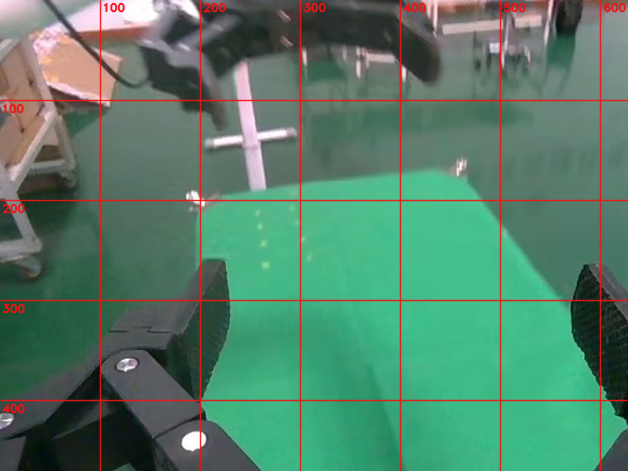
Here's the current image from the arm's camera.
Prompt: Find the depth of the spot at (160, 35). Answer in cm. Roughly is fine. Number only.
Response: 30

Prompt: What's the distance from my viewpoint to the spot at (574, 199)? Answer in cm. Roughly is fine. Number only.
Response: 284

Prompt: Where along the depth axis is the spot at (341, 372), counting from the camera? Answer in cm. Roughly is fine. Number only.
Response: 89

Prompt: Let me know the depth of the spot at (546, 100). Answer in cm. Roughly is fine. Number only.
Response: 384

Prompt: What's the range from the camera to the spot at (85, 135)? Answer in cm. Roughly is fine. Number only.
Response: 424

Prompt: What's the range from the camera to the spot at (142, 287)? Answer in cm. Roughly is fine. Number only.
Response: 264

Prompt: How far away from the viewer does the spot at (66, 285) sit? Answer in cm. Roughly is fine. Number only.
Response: 274

